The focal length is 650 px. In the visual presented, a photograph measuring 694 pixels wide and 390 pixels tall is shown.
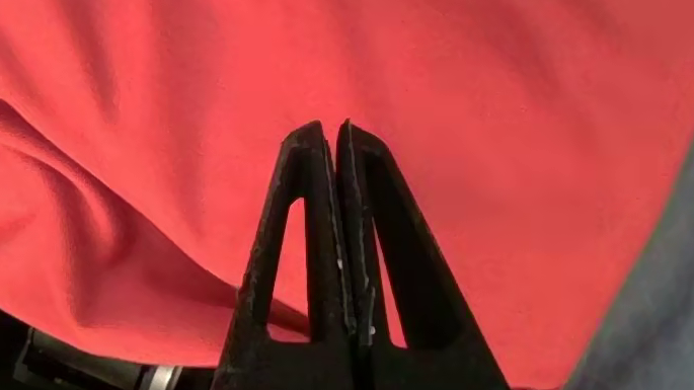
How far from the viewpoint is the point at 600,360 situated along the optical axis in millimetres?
207

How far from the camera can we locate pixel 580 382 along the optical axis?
216 mm

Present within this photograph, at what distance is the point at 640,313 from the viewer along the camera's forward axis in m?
0.198

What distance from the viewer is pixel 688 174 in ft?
0.599

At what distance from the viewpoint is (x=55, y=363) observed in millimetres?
622

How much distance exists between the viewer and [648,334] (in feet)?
0.653

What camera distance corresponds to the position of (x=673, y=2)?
6.35 inches
